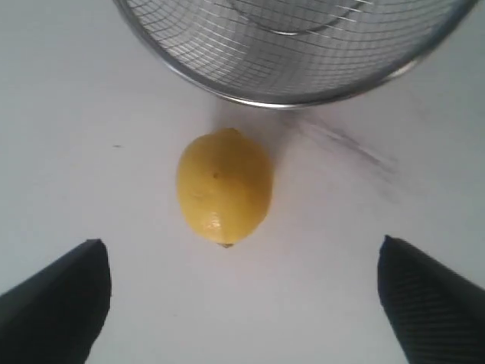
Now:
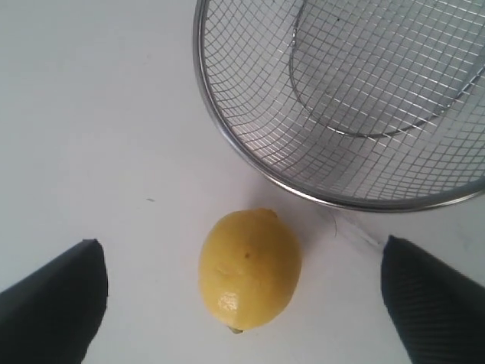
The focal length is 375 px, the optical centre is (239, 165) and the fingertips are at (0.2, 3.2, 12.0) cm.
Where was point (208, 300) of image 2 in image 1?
[191, 223]
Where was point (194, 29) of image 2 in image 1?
out of view
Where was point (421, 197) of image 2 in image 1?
[369, 77]
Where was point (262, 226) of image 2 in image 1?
[224, 146]
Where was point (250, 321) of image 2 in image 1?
[235, 233]
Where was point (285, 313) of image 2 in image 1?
[270, 221]
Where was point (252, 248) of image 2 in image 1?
[218, 168]
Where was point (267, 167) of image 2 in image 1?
[212, 85]
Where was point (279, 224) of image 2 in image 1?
[242, 140]
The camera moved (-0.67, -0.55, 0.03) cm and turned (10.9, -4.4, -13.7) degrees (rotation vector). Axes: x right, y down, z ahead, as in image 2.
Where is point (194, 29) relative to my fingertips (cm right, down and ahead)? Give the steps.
In image 1: out of view, so can't triangulate
Depth by eye ≈ 21.4 cm
Right of the camera = (x - centre x) * depth / focal length = (194 - 239) * 21.4 / 375 = -2.6 cm
Down from the camera = (y - centre y) * depth / focal length = (29 - 165) * 21.4 / 375 = -7.8 cm
From the fingertips = (right, down, depth) - fingertips = (-2.6, -7.8, 21.4) - (0.2, 3.2, 12.0) = (-2.8, -11.0, 9.4) cm
Between the fingers? no
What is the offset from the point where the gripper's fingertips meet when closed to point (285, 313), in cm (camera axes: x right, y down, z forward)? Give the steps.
In image 1: (270, 221)
Lens distortion: small
Corrected for the turn = (270, 221) rotated by (-10.9, 4.4, 13.7) degrees = (277, 307)
Shift in x = 277 - 285 = -8 px, too small to triangulate
Depth by eye ≈ 23.6 cm
Right of the camera = (x - centre x) * depth / focal length = (285 - 239) * 23.6 / 375 = 2.9 cm
Down from the camera = (y - centre y) * depth / focal length = (313 - 165) * 23.6 / 375 = 9.3 cm
From the fingertips = (right, down, depth) - fingertips = (2.9, 9.3, 23.6) - (0.2, 3.2, 12.0) = (2.7, 6.1, 11.6) cm
Between the fingers? no
